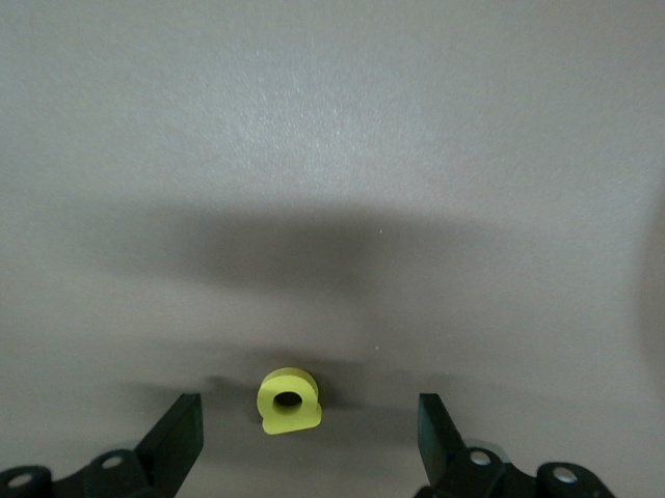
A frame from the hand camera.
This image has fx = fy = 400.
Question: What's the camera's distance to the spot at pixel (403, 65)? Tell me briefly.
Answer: Roughly 15.0 cm.

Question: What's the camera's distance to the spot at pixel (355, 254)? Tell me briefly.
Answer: Roughly 16.1 cm.

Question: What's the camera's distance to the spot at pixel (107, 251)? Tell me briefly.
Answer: Roughly 15.7 cm.

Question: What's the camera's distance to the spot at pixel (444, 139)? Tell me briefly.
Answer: Roughly 15.5 cm.

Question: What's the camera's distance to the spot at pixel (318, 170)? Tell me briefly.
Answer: Roughly 15.5 cm.

